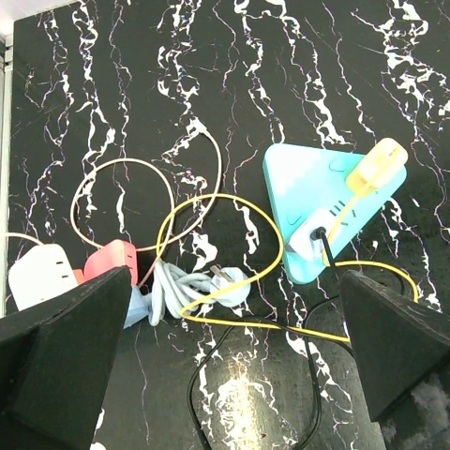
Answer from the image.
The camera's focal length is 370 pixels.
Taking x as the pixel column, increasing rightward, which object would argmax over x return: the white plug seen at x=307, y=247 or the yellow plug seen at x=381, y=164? the yellow plug
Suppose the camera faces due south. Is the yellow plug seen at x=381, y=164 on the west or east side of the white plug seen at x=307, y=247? west
